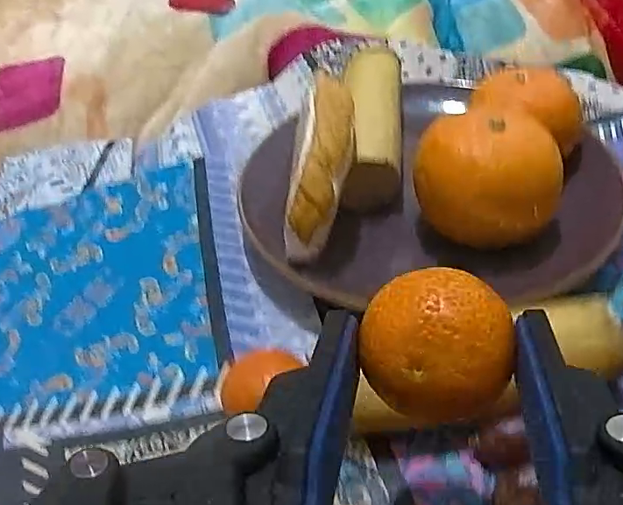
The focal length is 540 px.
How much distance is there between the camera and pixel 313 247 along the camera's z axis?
21.6 cm

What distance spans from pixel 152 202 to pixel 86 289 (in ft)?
0.21

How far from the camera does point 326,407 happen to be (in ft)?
0.29

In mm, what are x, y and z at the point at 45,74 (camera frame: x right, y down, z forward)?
(-285, -168, 488)

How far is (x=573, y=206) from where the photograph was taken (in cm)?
24.0

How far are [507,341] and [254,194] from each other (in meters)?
0.17

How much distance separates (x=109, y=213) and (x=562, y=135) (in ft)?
0.81

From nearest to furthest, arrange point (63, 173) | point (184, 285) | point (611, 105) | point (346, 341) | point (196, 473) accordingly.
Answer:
point (196, 473) → point (346, 341) → point (184, 285) → point (611, 105) → point (63, 173)

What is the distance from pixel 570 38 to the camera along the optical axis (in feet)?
1.72

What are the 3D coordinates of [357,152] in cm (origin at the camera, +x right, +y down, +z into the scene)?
(2.1, -4.6, 24.4)

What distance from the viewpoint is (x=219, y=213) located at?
0.28 meters

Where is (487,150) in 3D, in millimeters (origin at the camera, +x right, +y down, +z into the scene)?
(70, -40, 204)

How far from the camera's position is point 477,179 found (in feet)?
0.67

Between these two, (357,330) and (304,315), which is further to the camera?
(304,315)

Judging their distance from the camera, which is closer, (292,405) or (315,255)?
(292,405)

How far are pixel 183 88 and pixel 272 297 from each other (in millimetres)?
314

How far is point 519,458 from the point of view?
15.9cm

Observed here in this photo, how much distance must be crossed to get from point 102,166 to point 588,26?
1.785ft

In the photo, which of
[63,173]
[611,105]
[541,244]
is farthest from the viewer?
[63,173]

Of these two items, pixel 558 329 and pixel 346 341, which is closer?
pixel 346 341

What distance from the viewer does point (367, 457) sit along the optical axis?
178mm

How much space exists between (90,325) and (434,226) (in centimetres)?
16.4

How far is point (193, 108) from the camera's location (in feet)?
1.50
